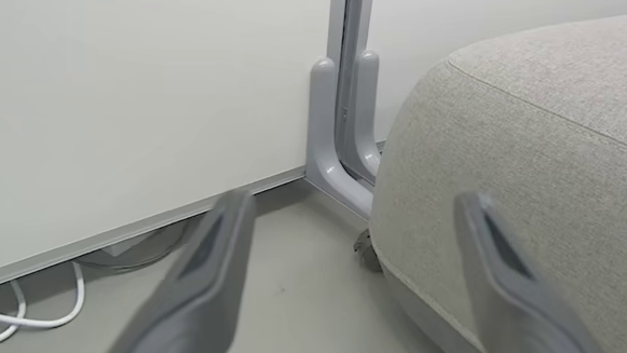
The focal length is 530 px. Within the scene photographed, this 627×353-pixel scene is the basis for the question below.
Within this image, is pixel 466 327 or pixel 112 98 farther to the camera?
pixel 112 98

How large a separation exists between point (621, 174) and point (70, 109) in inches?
19.35

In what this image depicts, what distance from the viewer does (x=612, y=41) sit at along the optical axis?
44.5 centimetres

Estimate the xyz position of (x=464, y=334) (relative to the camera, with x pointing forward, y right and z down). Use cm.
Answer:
(46.3, 13.7, 14.2)

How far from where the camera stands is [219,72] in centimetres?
61.9

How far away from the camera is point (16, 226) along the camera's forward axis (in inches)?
22.22

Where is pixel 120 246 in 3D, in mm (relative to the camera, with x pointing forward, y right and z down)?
(703, -244, 90)

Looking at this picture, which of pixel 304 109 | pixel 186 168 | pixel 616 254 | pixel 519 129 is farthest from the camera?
pixel 304 109

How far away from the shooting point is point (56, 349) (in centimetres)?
58.7

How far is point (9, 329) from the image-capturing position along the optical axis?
1.968 ft

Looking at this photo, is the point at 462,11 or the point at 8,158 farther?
the point at 462,11

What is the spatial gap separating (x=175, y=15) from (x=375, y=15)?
290 millimetres

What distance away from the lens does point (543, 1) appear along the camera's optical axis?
93.8 centimetres

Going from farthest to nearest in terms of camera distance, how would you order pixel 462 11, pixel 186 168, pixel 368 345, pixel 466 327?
1. pixel 462 11
2. pixel 186 168
3. pixel 368 345
4. pixel 466 327

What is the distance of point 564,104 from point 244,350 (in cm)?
41.9

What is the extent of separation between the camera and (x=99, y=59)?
1.753 feet

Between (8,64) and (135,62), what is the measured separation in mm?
112

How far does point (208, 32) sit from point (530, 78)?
0.349m

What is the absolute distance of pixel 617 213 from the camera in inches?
12.68

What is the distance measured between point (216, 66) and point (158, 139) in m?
0.106

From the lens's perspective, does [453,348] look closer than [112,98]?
Yes

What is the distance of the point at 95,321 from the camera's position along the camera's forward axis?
62.1cm

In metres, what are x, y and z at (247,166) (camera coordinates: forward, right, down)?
(0.714, -0.085, -0.013)
